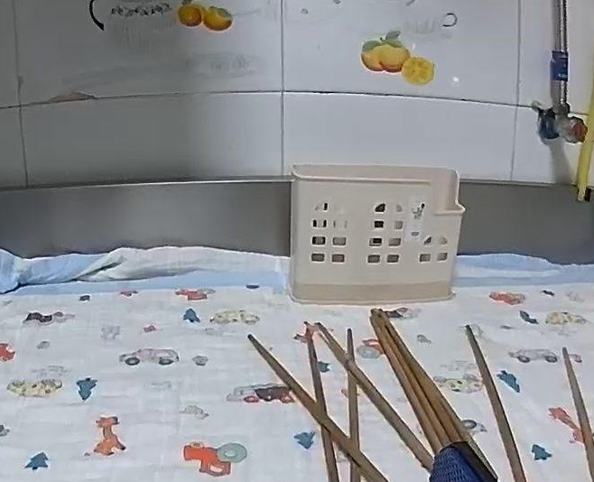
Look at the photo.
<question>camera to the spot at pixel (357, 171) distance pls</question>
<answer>Estimated at 24.8 in.</answer>
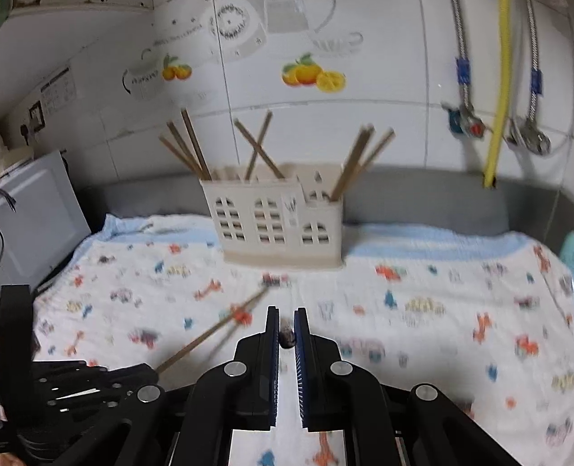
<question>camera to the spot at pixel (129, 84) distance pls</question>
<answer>Estimated at 17.4 in.</answer>
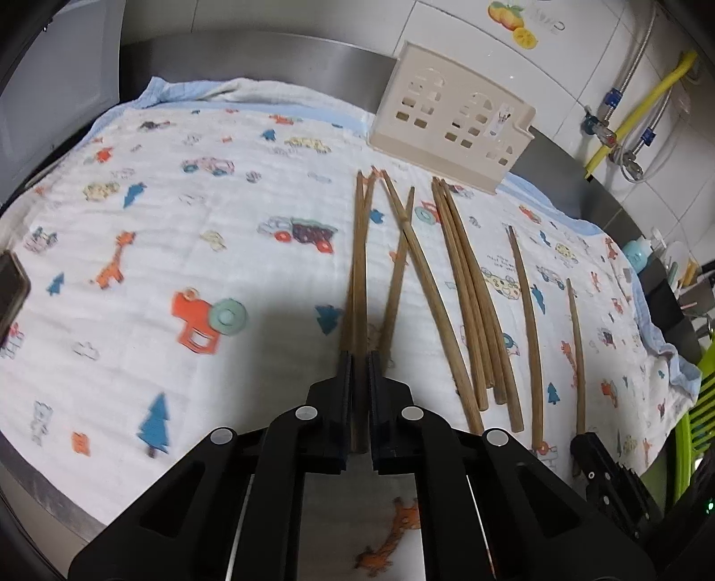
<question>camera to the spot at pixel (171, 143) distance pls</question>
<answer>Estimated at 8.1 in.</answer>
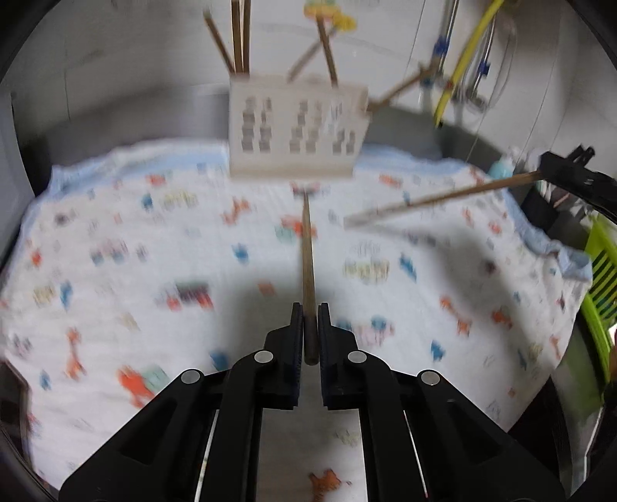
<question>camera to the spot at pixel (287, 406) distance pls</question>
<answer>Estimated at 2.6 in.</answer>
